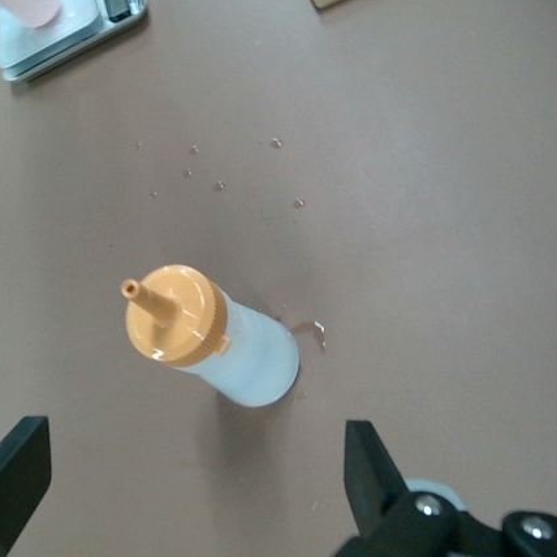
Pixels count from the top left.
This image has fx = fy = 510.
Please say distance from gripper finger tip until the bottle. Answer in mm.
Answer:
98
